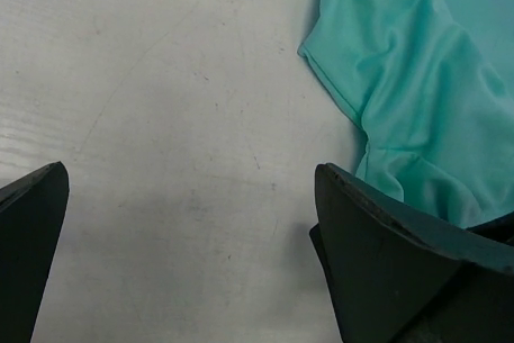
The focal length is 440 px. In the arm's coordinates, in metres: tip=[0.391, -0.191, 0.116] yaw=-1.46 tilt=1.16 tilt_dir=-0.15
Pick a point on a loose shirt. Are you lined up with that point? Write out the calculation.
Loose shirt: at (430, 78)
Spot straight below the gripper: (107, 185)
Error right in the image: about 0.214 m
Error up in the image: about 0.081 m
Image right, in the arm's axes = (cos(yaw), sin(yaw)) = (cos(-1.46), sin(-1.46)) = (0.111, -0.994)
Image up, in the arm's axes = (-sin(yaw), cos(yaw)) = (0.994, 0.111)
Move = error right * image right + error up * image up = 0.214 * (0.111, -0.994) + 0.081 * (0.994, 0.111) = (0.104, -0.204) m
Target = tip + move = (0.391, -0.191) + (0.104, -0.204) = (0.495, -0.395) m
Distance to move = sqrt(0.104^2 + (-0.204)^2) = 0.229 m
Lined up (within 0.02 m)? 0.229 >= 0.02, so no
